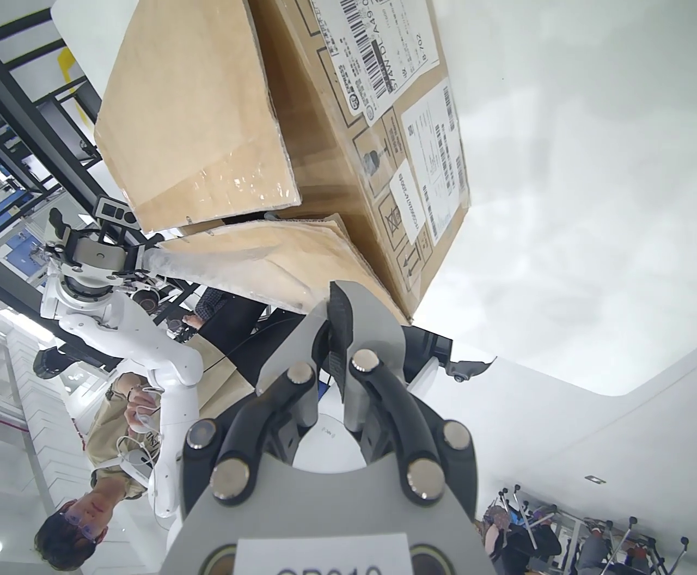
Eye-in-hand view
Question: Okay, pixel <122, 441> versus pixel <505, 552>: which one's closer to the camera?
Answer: pixel <122, 441>

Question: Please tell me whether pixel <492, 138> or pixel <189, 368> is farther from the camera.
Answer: pixel <189, 368>

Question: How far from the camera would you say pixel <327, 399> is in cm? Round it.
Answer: 68cm

